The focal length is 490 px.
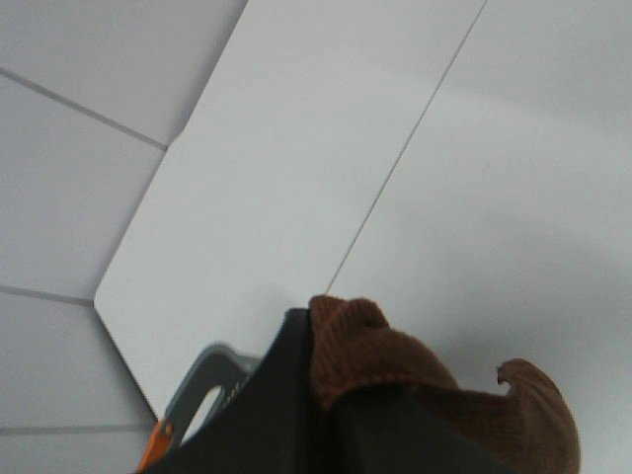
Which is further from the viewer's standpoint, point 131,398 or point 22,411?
point 131,398

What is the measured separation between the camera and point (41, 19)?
87.2 cm

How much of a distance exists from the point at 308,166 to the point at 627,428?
550 mm

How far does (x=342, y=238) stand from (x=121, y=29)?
2.064 feet

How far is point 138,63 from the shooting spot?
1020mm

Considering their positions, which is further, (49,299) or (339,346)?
(49,299)

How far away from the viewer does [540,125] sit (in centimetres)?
58.4

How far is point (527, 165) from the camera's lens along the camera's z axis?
58.0 cm

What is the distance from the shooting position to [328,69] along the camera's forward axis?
857 millimetres

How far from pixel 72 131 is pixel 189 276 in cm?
38.0

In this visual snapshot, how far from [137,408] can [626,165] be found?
884 mm

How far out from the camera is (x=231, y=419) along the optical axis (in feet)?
0.237

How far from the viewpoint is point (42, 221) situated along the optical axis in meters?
1.023

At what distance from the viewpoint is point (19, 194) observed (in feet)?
3.187

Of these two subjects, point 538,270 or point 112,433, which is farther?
point 112,433

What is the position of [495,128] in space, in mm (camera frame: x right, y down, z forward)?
(229, -110, 620)

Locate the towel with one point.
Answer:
(394,366)

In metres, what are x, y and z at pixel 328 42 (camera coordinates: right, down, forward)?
(0.026, -0.310, 0.877)
